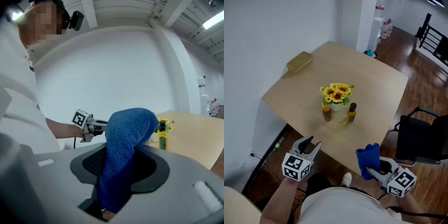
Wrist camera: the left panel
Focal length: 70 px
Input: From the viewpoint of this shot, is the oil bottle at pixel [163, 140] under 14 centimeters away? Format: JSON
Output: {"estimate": false}
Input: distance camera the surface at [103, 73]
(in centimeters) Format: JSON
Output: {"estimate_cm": 95.1}
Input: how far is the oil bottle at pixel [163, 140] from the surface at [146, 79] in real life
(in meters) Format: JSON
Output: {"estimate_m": 1.019}
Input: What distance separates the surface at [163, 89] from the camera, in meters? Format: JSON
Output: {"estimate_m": 0.942}
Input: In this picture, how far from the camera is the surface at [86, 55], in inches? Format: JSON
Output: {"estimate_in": 36.5}
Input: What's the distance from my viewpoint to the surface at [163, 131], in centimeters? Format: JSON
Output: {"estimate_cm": 27.4}
